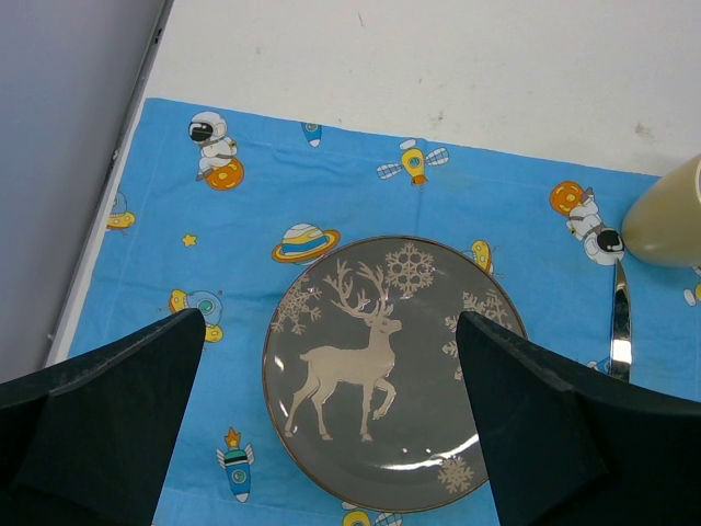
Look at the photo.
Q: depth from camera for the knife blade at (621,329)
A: 360 millimeters.
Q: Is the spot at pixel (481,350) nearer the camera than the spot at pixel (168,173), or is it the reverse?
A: The spot at pixel (481,350).
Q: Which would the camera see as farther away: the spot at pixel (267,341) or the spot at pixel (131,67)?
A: The spot at pixel (131,67).
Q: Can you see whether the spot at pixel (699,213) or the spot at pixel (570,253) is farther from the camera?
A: The spot at pixel (570,253).
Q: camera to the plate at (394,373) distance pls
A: 348 millimeters.
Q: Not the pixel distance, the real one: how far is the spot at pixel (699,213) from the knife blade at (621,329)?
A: 116 millimeters.
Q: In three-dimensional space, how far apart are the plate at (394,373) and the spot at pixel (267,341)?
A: 106 millimeters.
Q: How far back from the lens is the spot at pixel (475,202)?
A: 386 millimeters.
